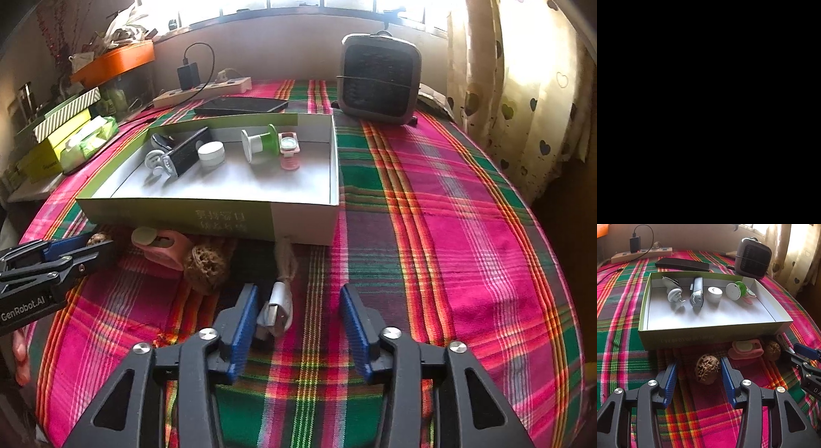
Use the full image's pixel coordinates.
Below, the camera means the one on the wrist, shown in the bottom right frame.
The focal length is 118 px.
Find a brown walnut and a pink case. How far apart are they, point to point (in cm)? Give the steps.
Brown walnut: pixel (707, 369), depth ≈ 10.3 cm
Pink case: pixel (746, 350), depth ≈ 12.7 cm
Gap in the image plane ≈ 4.8 cm
Depth gap = 12.7 − 10.3 = 2.4 cm
Distance = √(gap in the image plane² + depth gap²) = √(4.8² + 2.4²) = 5.4 cm
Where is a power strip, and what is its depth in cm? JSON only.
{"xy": [640, 253], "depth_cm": 33.3}
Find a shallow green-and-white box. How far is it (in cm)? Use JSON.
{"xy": [710, 336], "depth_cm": 13.2}
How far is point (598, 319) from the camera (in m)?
0.146
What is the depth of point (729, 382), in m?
0.080
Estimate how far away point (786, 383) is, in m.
0.123
